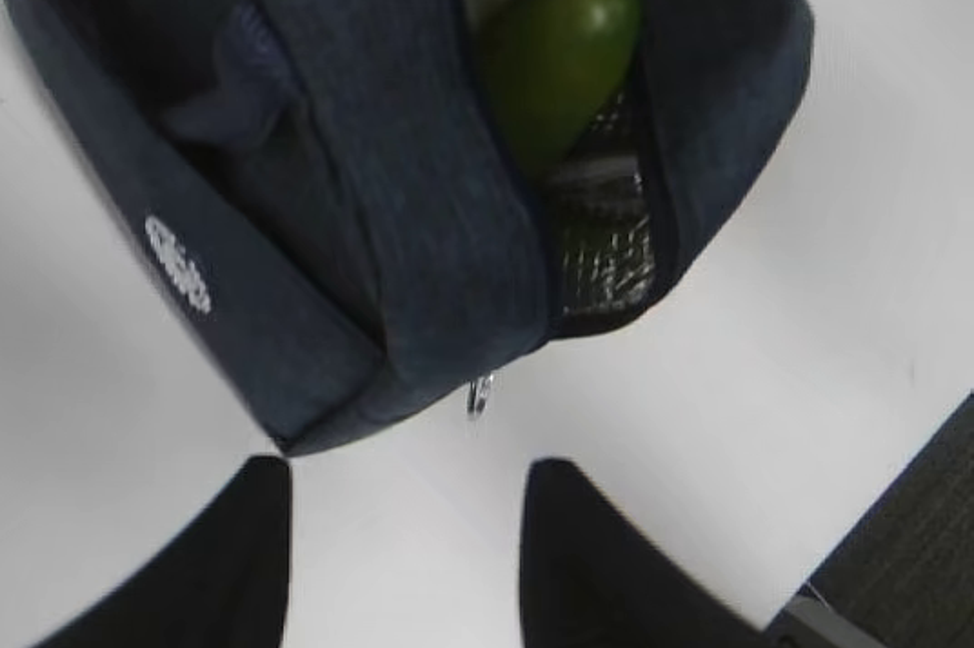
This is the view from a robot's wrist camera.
1. If you stood in front of the camera facing into its lens, which hand would be on the side of the bag at (340, 166): left or right?
A: right
B: left
A
2. If the bag at (340, 166) swapped spots with whatever lies at the centre of the frame, would the centre item head right or left?
A: right
B: left
B
